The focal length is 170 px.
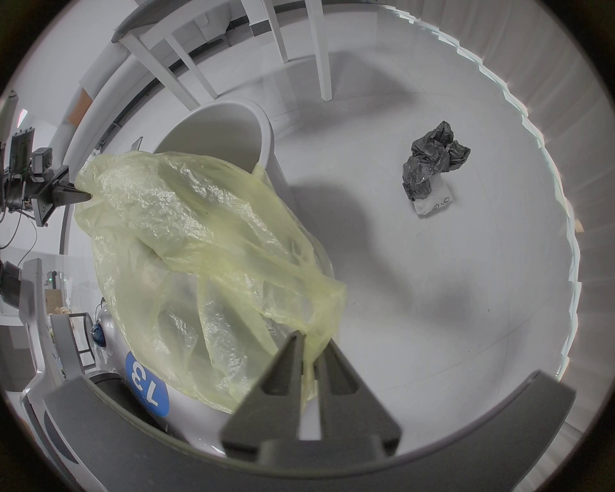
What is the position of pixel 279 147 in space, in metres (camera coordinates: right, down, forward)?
(-0.075, -0.267, 0.407)

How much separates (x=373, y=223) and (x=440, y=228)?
164 millimetres

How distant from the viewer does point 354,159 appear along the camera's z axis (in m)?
0.369

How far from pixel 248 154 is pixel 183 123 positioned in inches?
4.75

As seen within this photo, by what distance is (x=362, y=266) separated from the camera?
340mm

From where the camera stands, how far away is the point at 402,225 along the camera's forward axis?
1.096 ft

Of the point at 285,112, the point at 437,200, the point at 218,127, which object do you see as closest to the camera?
the point at 218,127

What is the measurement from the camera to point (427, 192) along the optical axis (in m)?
0.261

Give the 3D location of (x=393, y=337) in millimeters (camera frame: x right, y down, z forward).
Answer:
(187, 198, 311)

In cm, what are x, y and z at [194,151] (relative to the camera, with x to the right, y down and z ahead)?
(-19.3, -16.1, 22.5)

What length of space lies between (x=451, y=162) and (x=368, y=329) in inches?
13.85

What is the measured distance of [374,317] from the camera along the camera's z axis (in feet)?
1.061

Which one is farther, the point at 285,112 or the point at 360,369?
the point at 285,112

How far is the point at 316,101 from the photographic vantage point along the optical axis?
1.342 ft

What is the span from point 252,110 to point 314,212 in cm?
24.7

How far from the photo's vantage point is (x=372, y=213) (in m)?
0.348

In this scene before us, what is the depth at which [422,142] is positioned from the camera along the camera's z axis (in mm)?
210

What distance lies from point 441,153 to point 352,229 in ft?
0.728

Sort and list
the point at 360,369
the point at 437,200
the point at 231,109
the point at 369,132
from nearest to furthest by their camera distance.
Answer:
1. the point at 231,109
2. the point at 437,200
3. the point at 360,369
4. the point at 369,132

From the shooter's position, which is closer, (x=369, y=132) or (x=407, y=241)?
(x=407, y=241)

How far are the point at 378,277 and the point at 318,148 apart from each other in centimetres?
34.2

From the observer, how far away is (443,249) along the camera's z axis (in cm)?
31.1
